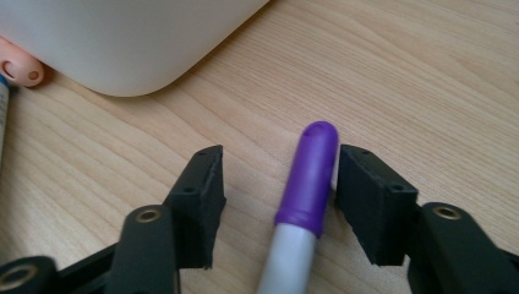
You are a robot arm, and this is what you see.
the purple cap depth	0.09 m.
the purple marker depth	0.08 m.
